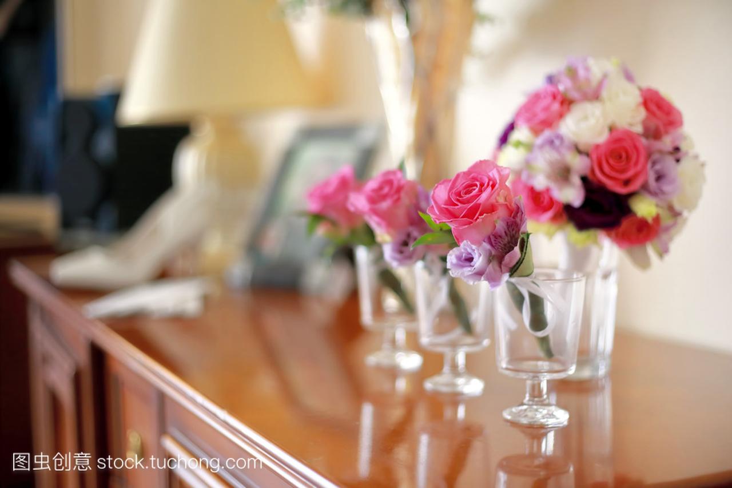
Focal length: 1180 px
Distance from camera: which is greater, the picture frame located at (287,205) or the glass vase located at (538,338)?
The picture frame.

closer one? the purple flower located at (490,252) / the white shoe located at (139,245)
The purple flower.

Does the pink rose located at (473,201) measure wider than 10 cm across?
No.

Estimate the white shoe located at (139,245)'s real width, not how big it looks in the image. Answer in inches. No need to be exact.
3 in.

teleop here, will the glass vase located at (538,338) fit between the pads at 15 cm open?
Yes.

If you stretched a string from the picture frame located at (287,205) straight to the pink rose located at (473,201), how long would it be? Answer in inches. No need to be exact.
38 in.

